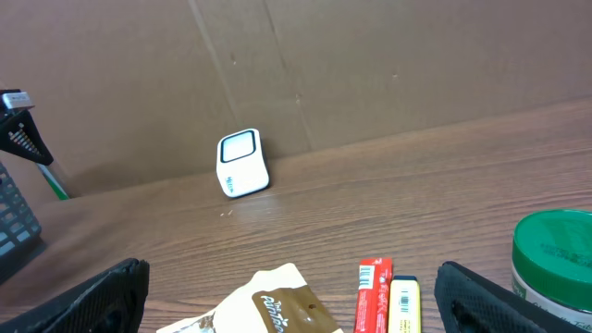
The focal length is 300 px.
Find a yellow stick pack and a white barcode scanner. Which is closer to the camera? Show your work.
Yellow stick pack: pixel (404, 305), depth ≈ 25.5 cm
White barcode scanner: pixel (242, 164), depth ≈ 53.8 cm
Comparison: 25.5 < 53.8
Closer to the camera: yellow stick pack
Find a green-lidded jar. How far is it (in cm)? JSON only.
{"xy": [555, 259], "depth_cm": 17.5}
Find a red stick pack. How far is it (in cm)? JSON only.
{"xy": [372, 295], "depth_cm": 27.7}
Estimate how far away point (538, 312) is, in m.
0.062
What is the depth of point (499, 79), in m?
0.503
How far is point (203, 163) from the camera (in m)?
0.743
